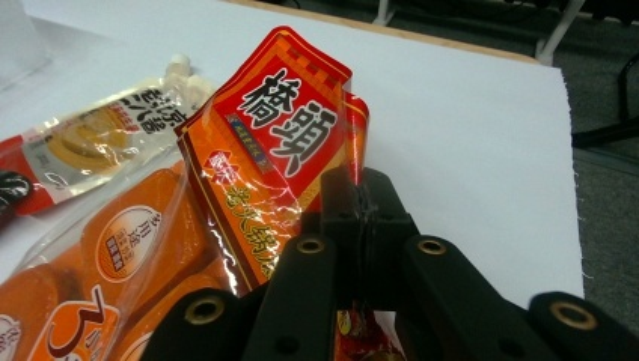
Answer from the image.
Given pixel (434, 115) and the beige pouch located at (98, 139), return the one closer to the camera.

beige pouch located at (98, 139)

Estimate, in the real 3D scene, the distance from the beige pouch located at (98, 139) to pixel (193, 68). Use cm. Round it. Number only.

12

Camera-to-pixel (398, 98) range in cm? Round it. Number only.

30

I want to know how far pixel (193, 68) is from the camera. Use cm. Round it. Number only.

32

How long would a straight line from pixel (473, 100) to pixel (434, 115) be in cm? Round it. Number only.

5

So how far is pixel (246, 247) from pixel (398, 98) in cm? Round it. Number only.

22

